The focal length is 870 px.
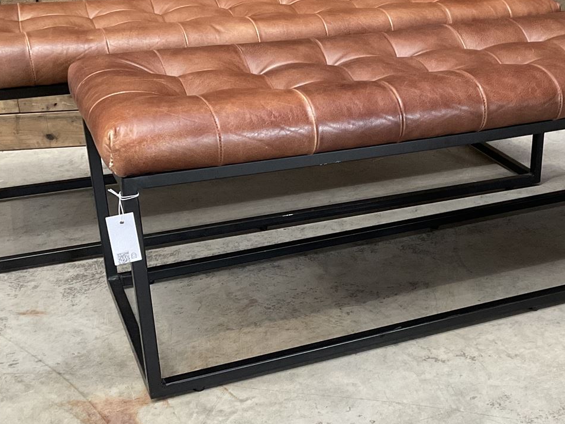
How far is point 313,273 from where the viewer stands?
6.87ft

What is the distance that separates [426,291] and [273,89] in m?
0.63

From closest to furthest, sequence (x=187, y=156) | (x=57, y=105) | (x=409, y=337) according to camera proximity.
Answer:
(x=187, y=156)
(x=409, y=337)
(x=57, y=105)

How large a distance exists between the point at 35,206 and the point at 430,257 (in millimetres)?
1170

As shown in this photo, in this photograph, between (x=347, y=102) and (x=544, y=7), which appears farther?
(x=544, y=7)

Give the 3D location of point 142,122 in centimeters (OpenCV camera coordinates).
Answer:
(-23, -15, 147)

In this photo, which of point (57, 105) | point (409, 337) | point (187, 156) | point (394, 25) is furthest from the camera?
point (57, 105)

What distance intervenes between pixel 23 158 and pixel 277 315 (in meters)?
1.44

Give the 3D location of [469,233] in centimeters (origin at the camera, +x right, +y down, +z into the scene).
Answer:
(49, 6, 227)

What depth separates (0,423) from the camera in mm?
1596

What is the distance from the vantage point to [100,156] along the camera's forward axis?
1.60 m

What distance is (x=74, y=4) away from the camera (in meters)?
2.50

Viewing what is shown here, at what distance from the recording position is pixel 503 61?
186cm

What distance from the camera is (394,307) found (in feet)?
6.29

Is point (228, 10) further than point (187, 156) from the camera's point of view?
Yes

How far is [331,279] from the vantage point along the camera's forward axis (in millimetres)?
2057

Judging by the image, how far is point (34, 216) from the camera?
2.51m

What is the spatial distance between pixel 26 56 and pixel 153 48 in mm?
300

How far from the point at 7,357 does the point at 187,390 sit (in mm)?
409

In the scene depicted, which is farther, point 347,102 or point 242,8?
point 242,8

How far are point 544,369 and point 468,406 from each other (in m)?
0.20

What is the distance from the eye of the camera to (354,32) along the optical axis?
2312 mm

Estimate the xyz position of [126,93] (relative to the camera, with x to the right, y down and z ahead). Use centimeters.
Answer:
(-28, -21, 163)
